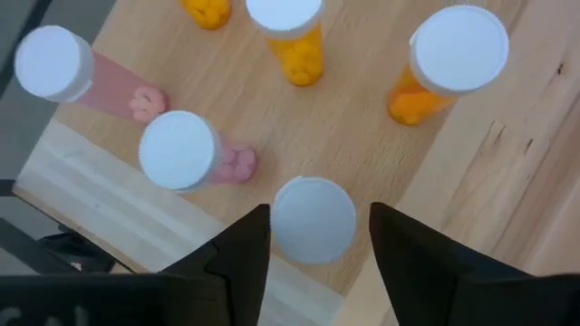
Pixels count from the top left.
Please state the horizontal and vertical adjustment that aligns the gripper's axis with the white cap at 55,58. Measure in m. A rough figure will do. 0.10 m to the left and 0.06 m up in the gripper's frame.
fingertips to the pink bottle at 190,158 under 0.07 m? (Y/N) Y
